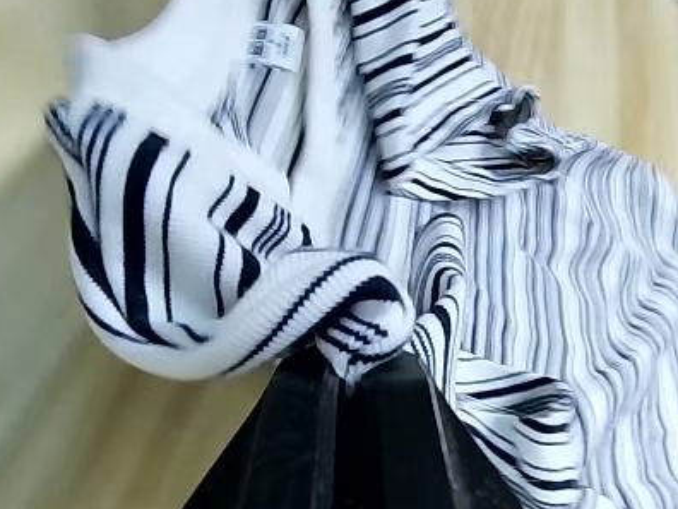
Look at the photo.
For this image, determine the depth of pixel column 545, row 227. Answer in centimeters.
25.0
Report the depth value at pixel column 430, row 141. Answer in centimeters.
21.8
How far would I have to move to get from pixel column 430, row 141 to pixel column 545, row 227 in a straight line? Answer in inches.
3.0
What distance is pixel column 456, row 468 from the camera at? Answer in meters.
0.060
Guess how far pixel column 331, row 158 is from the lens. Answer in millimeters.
191
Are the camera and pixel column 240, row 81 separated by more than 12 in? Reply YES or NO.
NO
